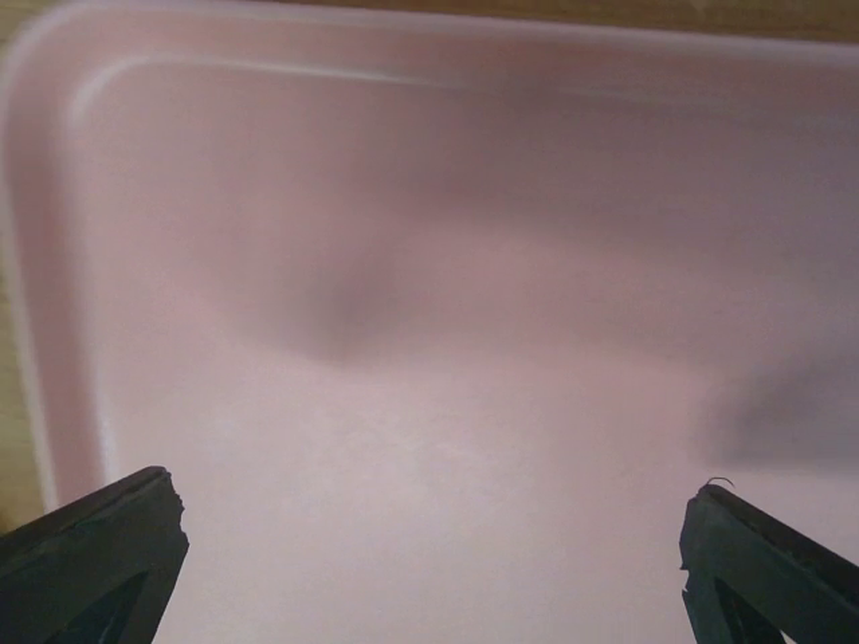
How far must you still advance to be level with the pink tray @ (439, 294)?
Around 0.028 m
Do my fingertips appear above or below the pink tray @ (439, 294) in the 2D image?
Below
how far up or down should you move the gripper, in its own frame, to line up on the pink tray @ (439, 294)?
Up by 0.030 m
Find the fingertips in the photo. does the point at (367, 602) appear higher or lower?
Lower
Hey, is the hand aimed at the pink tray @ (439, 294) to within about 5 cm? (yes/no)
Yes
